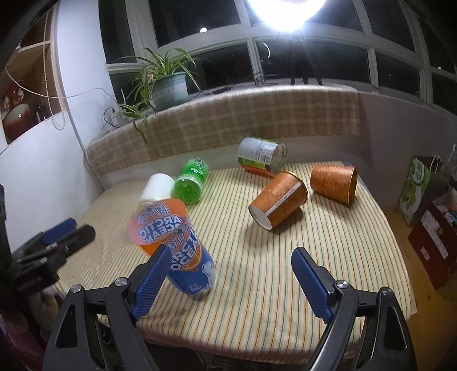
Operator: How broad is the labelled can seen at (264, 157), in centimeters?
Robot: around 8.1 cm
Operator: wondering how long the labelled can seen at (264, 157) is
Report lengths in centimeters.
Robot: around 12.1 cm
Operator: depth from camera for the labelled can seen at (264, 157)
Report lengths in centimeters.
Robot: around 36.9 cm
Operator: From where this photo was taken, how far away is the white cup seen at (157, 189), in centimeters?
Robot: around 34.0 cm
